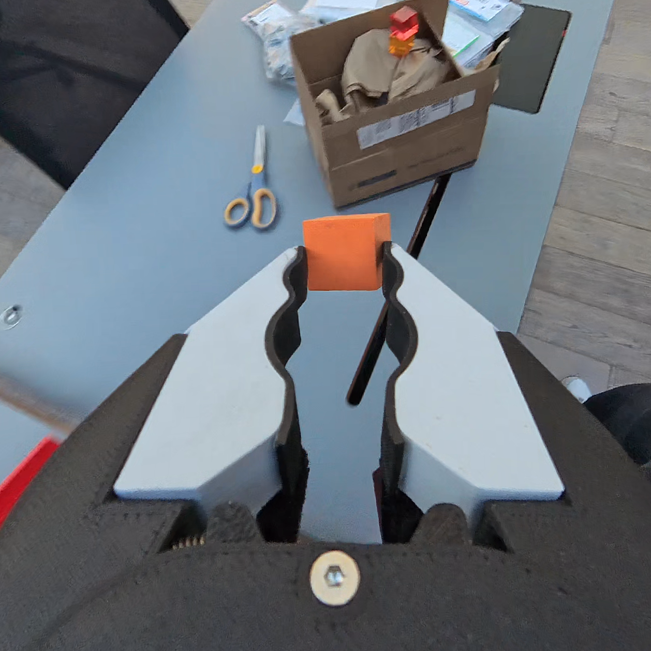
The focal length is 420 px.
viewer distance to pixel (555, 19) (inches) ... 27
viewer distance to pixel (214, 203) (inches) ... 26
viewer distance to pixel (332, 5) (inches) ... 29
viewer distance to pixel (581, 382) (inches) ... 46
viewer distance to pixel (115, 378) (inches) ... 24
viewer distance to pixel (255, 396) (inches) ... 3
